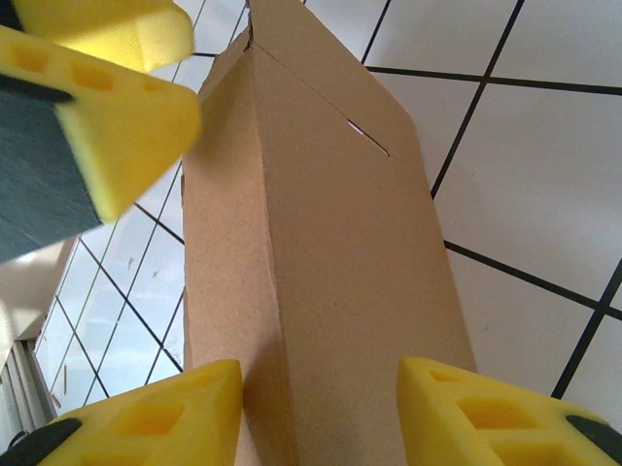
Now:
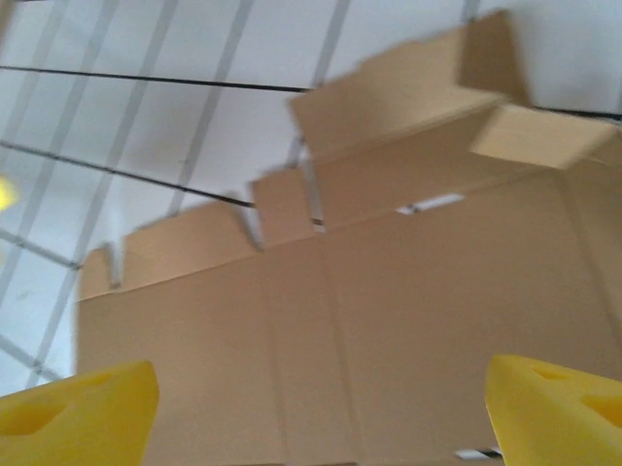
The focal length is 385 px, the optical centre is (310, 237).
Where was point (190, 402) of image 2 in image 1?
hidden
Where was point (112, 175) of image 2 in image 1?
hidden
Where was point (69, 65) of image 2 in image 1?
[212, 47]
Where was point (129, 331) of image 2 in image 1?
hidden
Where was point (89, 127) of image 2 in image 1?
hidden
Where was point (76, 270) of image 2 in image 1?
hidden
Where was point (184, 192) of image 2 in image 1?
hidden
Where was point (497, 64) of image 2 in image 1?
out of view
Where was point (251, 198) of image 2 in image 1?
hidden
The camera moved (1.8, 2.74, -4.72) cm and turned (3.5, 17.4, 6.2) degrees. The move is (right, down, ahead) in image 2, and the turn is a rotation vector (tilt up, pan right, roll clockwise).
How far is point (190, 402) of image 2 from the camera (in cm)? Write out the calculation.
In image 1: hidden, so can't triangulate
Depth ≈ 28.8 cm
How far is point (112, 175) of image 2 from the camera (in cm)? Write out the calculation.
In image 1: hidden, so can't triangulate
Depth ≈ 37.6 cm
